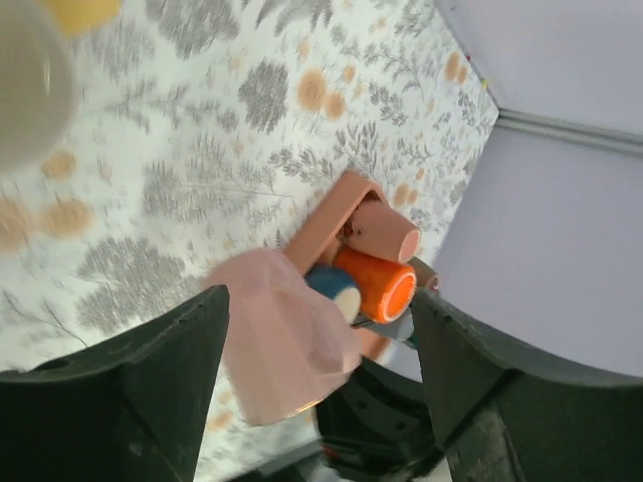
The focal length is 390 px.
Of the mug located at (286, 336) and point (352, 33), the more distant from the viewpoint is point (352, 33).
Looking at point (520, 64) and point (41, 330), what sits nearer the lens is point (41, 330).
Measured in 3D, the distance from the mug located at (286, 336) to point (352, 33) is 327 millimeters.
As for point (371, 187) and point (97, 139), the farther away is point (371, 187).
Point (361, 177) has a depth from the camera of 480 millimeters.
